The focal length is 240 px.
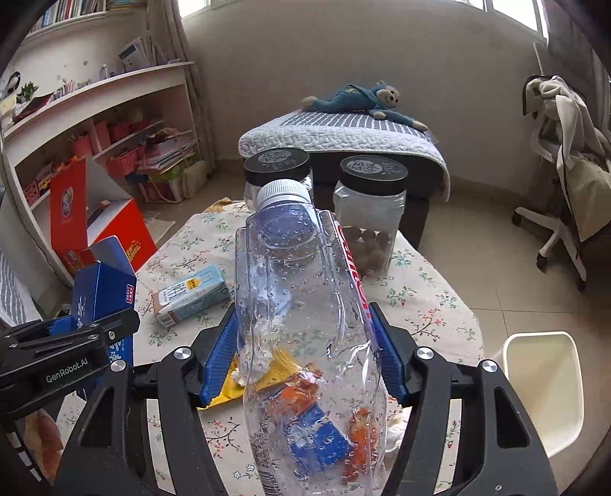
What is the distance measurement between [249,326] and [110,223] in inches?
27.95

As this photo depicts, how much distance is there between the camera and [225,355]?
8.7 cm

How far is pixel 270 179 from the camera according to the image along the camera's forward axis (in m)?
0.279

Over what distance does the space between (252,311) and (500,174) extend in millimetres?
1413

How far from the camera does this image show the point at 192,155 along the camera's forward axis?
42.89 inches

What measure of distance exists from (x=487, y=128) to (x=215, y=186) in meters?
1.483

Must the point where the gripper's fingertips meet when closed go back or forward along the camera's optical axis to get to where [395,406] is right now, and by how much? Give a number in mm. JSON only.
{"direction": "forward", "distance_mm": 77}

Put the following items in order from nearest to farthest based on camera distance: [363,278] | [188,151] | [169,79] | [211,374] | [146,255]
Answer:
[211,374], [363,278], [146,255], [169,79], [188,151]

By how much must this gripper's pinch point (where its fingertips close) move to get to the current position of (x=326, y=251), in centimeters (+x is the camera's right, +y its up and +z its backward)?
(0.8, 3.6, 2.0)

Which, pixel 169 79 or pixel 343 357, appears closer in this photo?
pixel 343 357

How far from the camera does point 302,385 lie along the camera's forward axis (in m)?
0.074

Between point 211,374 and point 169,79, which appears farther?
point 169,79

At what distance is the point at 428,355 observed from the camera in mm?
71

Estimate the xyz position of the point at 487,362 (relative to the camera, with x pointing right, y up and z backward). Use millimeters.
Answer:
(69, -43, -62)

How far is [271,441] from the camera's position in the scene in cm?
6.5

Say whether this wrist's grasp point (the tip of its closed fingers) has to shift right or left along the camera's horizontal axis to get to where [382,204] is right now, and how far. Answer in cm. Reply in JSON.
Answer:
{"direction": "right", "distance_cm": 9.3}

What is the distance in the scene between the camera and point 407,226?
0.621 metres

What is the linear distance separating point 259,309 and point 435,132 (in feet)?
3.907

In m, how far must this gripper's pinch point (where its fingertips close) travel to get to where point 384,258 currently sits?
0.242

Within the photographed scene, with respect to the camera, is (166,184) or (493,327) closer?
(493,327)

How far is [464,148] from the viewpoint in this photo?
2.965 ft

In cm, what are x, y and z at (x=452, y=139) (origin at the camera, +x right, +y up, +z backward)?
(71.8, 53.9, -89.8)

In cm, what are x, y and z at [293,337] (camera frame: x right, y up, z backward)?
(-0.5, -3.5, -8.8)

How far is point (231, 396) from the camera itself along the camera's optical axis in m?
0.215

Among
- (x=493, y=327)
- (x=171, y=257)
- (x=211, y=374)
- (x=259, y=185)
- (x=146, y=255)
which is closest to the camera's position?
(x=211, y=374)

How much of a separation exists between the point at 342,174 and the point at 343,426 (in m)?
0.270

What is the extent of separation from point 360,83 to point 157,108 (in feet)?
3.684
